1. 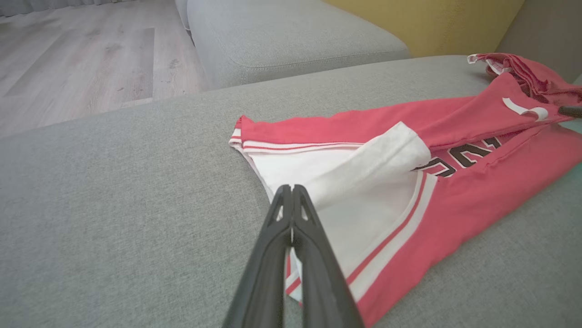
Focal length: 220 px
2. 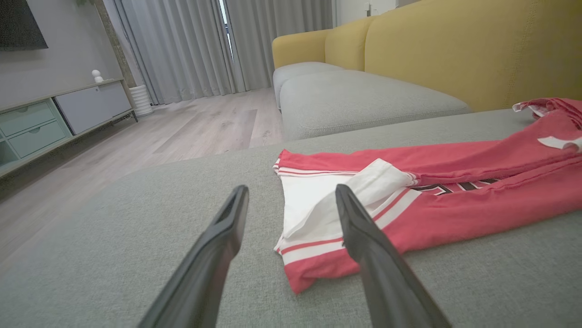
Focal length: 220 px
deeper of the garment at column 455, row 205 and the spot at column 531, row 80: the spot at column 531, row 80
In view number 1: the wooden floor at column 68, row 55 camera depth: 132.6 cm
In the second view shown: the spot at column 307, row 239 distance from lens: 19.0 cm
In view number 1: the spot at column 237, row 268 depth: 15.1 cm
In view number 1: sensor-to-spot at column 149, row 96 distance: 100.8 cm
